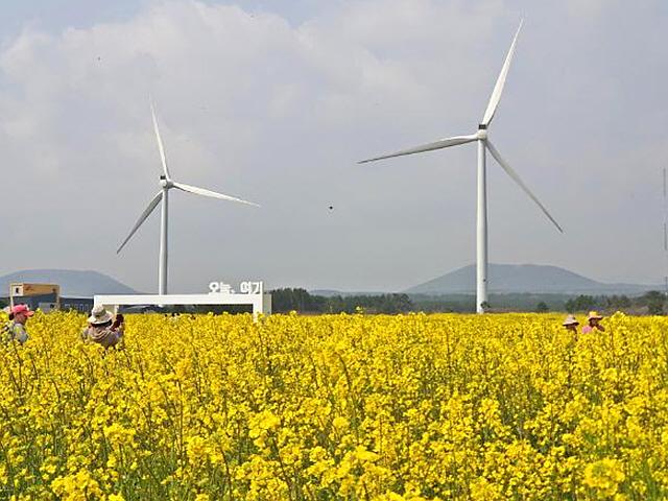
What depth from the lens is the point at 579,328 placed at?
1622 cm

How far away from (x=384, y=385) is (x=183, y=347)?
500cm

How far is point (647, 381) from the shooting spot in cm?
691

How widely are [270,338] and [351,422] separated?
21.1 ft

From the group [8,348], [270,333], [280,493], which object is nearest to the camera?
[280,493]

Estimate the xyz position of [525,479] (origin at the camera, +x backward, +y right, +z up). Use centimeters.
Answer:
(-513, 117, -140)

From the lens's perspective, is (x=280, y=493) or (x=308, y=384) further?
(x=308, y=384)

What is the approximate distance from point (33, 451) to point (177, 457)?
5.39 feet

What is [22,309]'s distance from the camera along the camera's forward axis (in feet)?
44.7

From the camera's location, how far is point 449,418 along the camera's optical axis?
5844 millimetres

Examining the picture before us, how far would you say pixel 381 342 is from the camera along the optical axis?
11.6m

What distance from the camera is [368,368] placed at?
27.3 ft

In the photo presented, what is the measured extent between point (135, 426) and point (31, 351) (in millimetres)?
3586

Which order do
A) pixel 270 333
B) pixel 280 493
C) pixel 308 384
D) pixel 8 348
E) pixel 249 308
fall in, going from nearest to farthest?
1. pixel 280 493
2. pixel 308 384
3. pixel 8 348
4. pixel 270 333
5. pixel 249 308

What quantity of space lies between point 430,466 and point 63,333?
13.5 m

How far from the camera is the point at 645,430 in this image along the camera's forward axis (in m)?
5.36

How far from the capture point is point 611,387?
272 inches

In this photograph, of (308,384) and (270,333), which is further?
(270,333)

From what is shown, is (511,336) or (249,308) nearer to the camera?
(511,336)

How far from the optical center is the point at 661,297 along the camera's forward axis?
197 ft

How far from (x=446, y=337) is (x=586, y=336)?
7.15 feet

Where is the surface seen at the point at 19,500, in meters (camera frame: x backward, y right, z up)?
(-4.90, -1.83, -1.45)

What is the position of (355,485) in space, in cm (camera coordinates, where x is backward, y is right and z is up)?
(-348, 9, -97)
